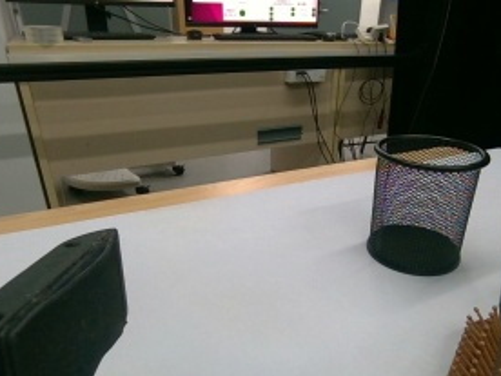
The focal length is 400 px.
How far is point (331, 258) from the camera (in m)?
0.35
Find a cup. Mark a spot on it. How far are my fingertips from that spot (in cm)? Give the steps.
Where the fingertips would meet: pixel (304, 244), depth ≈ 11.4 cm
Cup: pixel (429, 168), depth ≈ 29.2 cm
Forward = object depth - fingertip depth = 29.2 - 11.4 = 17.8 cm
Right of the fingertips ≈ 10.8 cm
Down from the fingertips ≈ -4.5 cm
Total distance = sqrt(forward^2 + right^2 + down^2) = sqrt(17.8^2 + 10.8^2 + (-4.5)^2) = 21.3 cm
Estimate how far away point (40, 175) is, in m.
1.29
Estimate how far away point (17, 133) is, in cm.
119.4
